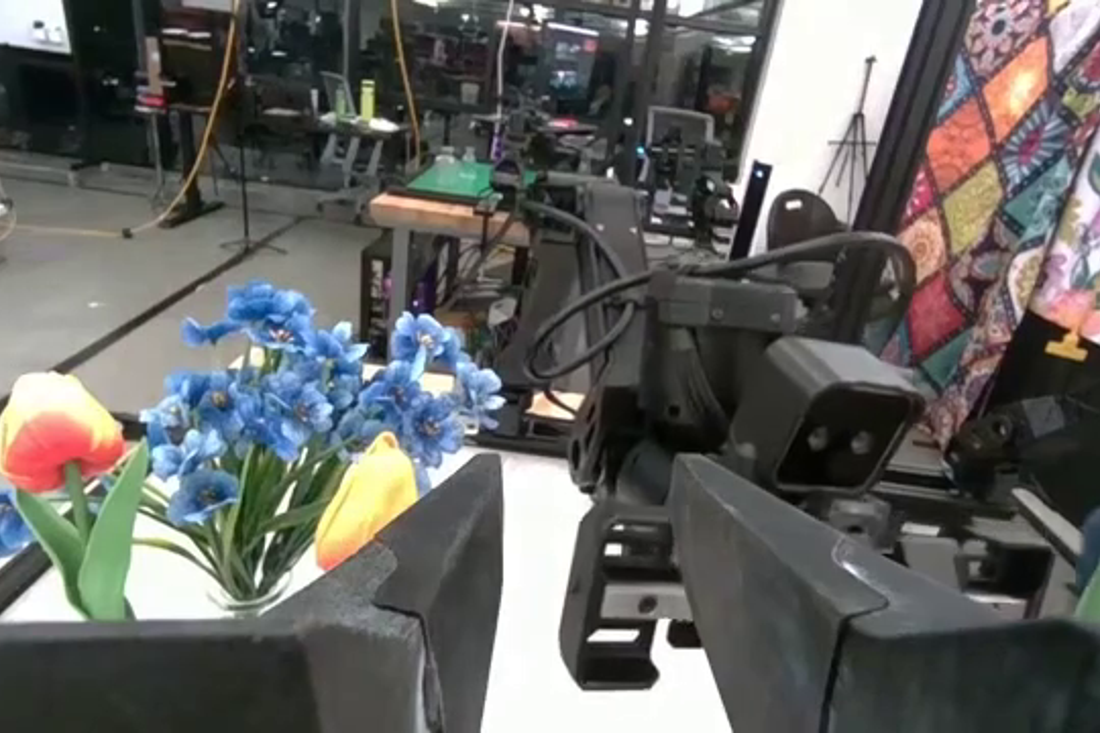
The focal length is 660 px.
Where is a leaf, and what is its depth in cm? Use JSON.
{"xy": [106, 560], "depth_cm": 23.5}
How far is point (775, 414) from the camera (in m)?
0.24
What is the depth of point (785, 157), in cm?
495.9
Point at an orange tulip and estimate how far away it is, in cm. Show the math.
Location: (58, 428)
Edges: (60, 375), (60, 485)
Apparent size = 485 − 375 = 110 px
True size ≈ 3.9 cm
Distance from the camera = focal length × true size / apparent size = 660 × 3.9 / 110 = 23.4 cm
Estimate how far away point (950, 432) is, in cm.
296.9
